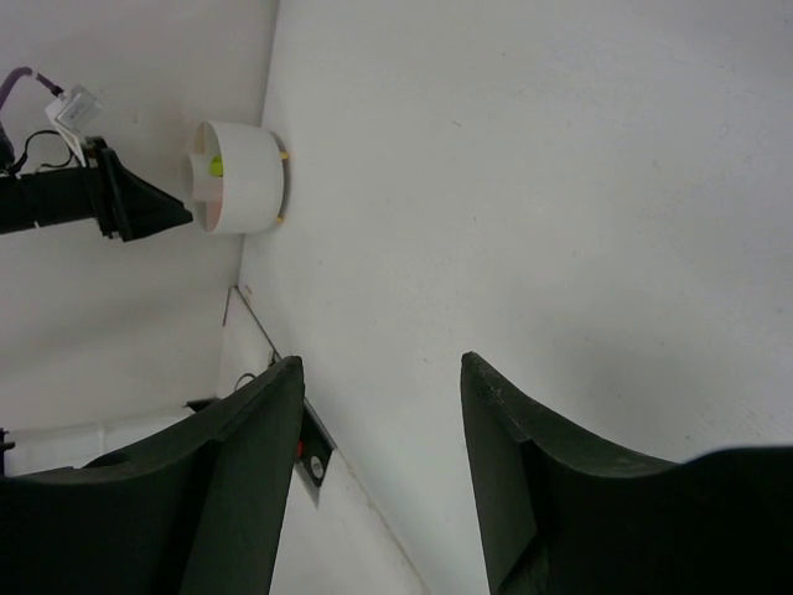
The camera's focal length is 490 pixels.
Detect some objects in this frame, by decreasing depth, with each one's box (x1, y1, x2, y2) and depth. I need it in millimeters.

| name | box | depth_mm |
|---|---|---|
| white round container | [182, 121, 284, 233] | 620 |
| green object | [209, 155, 224, 177] | 609 |

